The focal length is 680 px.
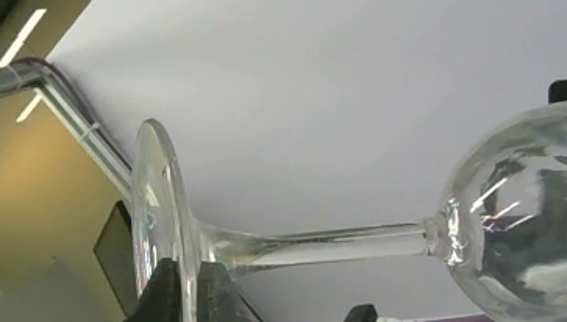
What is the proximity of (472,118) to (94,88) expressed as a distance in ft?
1.67

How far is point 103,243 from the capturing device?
947 millimetres

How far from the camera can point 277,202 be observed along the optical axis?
0.90 meters

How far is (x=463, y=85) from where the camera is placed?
2.570 ft

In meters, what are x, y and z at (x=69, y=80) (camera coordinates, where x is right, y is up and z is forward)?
(-0.312, 0.117, 0.957)

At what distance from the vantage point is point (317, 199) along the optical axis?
0.88 m

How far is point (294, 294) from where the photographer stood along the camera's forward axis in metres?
0.92

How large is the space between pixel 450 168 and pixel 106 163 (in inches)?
18.05

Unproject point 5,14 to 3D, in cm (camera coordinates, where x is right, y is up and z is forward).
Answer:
(-119.7, 63.1, 280.0)

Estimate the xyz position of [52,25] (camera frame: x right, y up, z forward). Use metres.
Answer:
(-1.002, 0.586, 2.841)

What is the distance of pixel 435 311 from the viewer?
859 millimetres

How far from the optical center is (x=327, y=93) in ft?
2.75

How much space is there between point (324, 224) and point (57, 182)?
2.35m

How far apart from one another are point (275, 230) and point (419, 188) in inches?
7.78

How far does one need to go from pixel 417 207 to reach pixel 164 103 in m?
0.36

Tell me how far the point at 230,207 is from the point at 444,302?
0.30 m

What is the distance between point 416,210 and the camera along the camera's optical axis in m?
0.84

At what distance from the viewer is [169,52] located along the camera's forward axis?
0.89 m
